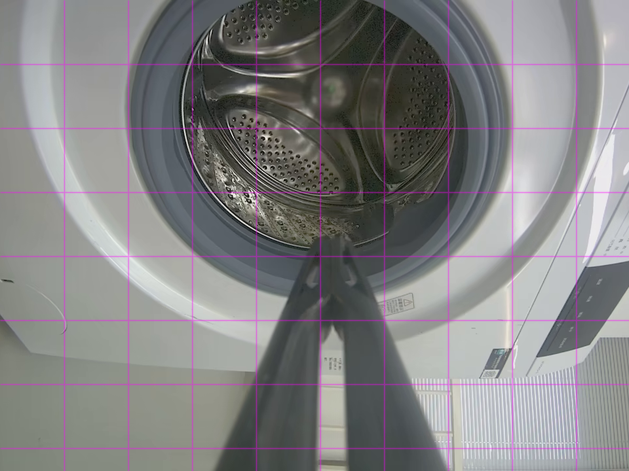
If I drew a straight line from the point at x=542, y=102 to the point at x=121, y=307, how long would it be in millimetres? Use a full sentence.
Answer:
A straight line from the point at x=542, y=102 to the point at x=121, y=307 would be 503mm long.
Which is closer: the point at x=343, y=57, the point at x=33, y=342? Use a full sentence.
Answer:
Between the point at x=343, y=57 and the point at x=33, y=342, the one that comes first in depth is the point at x=33, y=342.
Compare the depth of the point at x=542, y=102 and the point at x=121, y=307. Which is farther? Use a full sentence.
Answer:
Seen from the camera, of the point at x=542, y=102 and the point at x=121, y=307 the further one is the point at x=121, y=307.
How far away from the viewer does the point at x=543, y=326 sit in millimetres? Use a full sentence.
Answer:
The z-distance from the camera to the point at x=543, y=326 is 374mm.
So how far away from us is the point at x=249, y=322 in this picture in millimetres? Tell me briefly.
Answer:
The point at x=249, y=322 is at a depth of 435mm.
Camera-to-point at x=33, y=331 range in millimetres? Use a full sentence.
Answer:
The estimated depth of the point at x=33, y=331 from the camera is 474mm.
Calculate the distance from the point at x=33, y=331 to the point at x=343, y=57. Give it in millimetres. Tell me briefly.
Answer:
The point at x=33, y=331 and the point at x=343, y=57 are 656mm apart.
